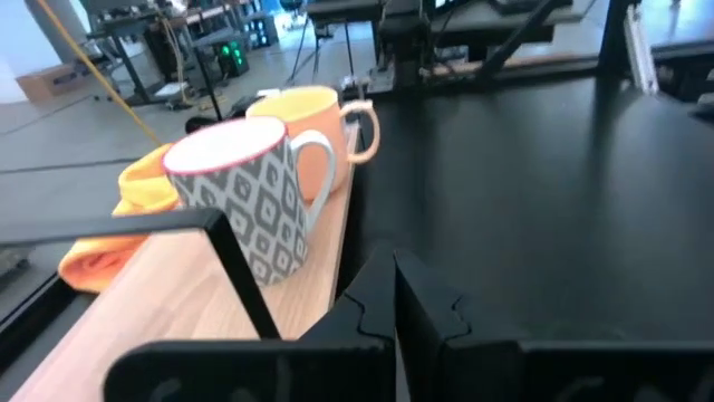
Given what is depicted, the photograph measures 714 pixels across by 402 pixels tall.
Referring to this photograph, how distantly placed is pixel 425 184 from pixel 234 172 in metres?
0.24

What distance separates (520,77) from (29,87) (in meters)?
5.62

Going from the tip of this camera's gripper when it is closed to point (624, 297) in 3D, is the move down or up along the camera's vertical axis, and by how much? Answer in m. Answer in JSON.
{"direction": "down", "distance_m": 0.045}

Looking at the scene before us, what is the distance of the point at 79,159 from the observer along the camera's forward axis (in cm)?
277.6

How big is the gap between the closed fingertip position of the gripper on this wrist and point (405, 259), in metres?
0.01

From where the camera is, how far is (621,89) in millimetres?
511

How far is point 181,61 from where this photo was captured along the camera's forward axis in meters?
3.48

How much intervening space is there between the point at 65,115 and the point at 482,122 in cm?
483.1

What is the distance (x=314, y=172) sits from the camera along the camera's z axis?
11.74 inches

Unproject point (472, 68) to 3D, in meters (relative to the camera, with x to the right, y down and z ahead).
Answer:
(0.200, -0.242, 0.639)

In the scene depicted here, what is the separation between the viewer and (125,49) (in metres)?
3.42

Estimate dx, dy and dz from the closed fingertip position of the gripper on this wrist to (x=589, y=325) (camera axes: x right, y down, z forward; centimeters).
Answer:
(14.0, 5.9, 12.4)

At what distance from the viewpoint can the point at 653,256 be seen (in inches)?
10.65

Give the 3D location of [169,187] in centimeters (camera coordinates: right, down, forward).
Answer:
(-20.1, -1.9, 37.9)

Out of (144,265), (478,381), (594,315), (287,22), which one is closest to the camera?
(478,381)

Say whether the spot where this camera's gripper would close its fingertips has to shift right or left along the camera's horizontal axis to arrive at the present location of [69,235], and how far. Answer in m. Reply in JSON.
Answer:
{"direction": "left", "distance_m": 0.104}

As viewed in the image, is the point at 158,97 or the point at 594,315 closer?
the point at 594,315

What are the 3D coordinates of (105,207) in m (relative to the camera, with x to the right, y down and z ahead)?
(-1.482, 0.012, 2.087)

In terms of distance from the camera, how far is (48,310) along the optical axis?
339 mm

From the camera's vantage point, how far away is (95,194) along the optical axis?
2232 millimetres

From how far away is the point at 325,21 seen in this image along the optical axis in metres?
1.04

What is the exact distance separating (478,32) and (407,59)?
0.958ft

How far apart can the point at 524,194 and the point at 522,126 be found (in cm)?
15.5

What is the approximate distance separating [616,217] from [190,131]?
0.65m

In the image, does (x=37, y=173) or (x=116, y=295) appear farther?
(x=37, y=173)

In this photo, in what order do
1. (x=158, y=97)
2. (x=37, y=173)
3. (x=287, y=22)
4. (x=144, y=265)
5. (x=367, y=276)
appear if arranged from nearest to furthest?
(x=367, y=276) < (x=144, y=265) < (x=37, y=173) < (x=158, y=97) < (x=287, y=22)

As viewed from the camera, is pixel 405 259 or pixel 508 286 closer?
pixel 405 259
